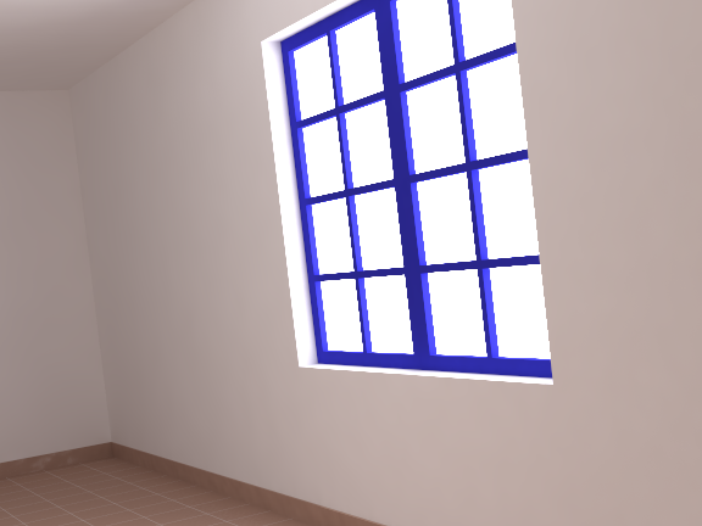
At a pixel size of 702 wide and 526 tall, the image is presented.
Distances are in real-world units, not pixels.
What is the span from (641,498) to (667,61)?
46.8 inches

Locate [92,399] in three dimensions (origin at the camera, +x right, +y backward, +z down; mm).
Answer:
(-1746, -7307, 926)

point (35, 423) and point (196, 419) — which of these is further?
point (35, 423)

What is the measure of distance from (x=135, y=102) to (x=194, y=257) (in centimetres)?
111

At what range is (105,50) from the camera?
6242 mm

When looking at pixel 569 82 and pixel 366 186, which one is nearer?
pixel 569 82

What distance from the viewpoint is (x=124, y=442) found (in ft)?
23.3

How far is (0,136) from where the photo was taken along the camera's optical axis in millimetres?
7110

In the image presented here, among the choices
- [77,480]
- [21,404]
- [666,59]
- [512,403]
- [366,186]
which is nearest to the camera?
[666,59]

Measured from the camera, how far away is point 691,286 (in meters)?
2.74

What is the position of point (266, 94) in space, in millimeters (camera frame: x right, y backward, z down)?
(-369, -4749, -737)

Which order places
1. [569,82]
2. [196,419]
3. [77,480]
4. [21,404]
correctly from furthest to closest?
[21,404] → [77,480] → [196,419] → [569,82]

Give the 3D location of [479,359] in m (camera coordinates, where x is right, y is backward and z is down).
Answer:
(0.45, -3.74, 0.34)

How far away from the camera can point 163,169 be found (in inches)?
234

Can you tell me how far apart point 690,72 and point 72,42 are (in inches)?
161

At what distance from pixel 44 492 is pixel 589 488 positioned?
4.08 meters

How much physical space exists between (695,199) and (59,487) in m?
4.77

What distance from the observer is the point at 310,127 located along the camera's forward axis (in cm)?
484

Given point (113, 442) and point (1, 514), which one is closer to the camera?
point (1, 514)

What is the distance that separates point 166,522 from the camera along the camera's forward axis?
5158 millimetres

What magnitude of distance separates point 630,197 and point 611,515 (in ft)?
3.03

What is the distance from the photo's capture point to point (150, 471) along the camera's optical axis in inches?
259

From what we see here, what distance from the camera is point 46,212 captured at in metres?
7.23
